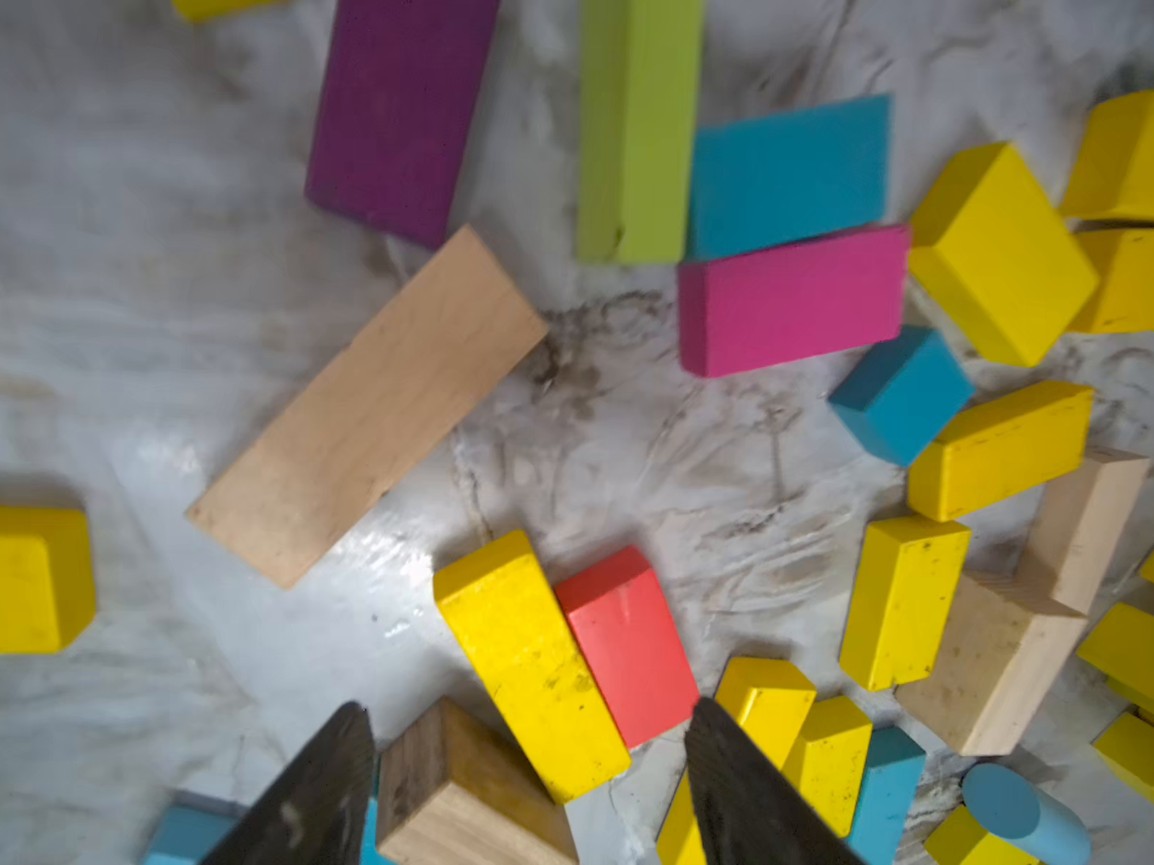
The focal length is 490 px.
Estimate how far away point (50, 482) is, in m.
0.116
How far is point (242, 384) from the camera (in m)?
0.118
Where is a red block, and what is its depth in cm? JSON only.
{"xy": [625, 645], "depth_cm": 15.0}
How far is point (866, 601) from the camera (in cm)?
17.9
